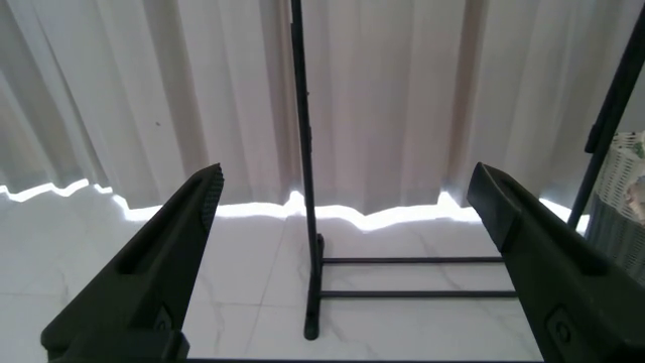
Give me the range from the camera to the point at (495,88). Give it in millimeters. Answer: around 1080 millimeters
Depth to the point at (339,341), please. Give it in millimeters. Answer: around 870 millimeters
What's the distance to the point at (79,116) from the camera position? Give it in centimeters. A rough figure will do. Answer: around 138 centimeters
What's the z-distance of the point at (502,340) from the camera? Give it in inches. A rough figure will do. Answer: around 34 inches
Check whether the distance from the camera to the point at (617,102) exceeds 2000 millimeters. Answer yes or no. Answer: no
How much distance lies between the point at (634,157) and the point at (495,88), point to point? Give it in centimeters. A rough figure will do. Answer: around 51 centimeters
